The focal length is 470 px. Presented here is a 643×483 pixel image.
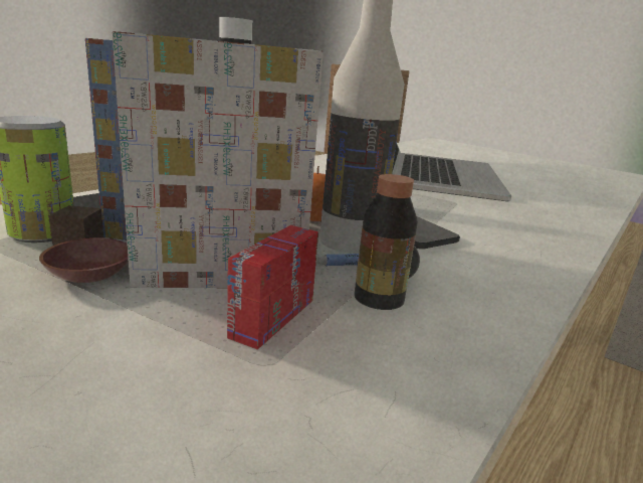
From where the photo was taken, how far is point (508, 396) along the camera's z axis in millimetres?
317

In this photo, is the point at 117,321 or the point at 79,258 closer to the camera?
the point at 117,321

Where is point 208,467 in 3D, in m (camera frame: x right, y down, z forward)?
(-0.059, 0.118, 0.243)

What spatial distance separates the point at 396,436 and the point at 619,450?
1.656 m

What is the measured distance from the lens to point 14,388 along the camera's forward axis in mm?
285

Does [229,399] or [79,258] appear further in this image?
[79,258]

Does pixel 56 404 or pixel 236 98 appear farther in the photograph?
pixel 236 98

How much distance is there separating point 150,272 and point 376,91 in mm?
280

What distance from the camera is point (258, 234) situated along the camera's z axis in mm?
415

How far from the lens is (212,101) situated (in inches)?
14.46

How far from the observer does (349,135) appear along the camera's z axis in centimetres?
49.1

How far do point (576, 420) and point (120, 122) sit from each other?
180.9 centimetres

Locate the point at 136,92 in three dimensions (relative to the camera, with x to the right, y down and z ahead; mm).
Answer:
(-142, -114, 356)

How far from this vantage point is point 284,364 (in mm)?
330

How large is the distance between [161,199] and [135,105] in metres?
0.077

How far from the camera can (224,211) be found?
1.318 feet

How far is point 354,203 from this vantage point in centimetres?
51.3
